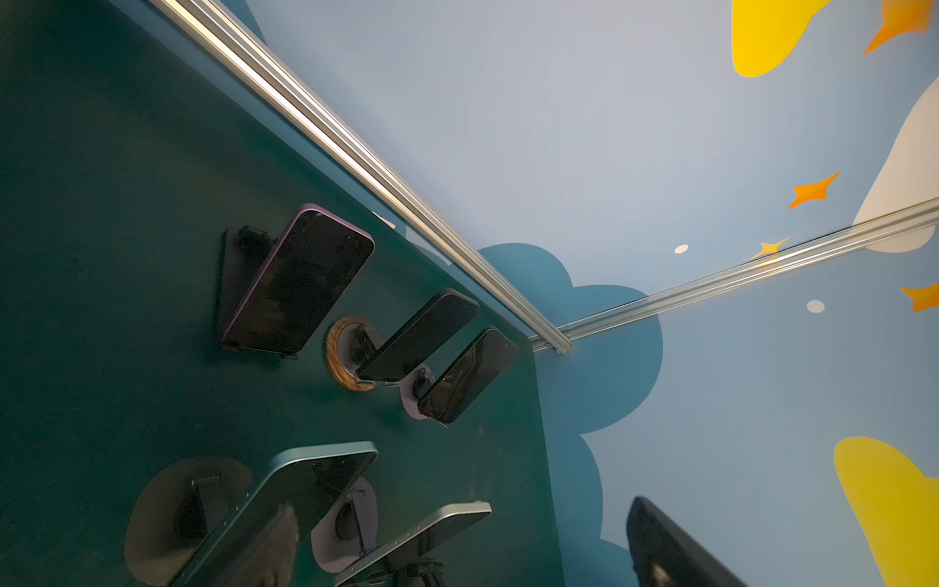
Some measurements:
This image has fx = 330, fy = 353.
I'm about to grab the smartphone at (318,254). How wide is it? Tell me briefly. The smartphone at (318,254): about 2.7in.
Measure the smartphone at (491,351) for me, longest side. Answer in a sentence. I'd guess 5.7in.
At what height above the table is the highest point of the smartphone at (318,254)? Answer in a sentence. Its top is 5.7in up.
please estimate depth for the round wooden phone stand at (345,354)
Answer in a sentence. I'd say 15.6in.
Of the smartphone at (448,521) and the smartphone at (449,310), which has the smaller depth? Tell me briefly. The smartphone at (448,521).
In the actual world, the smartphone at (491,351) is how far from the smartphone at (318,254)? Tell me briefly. Straight line: 9.6in.
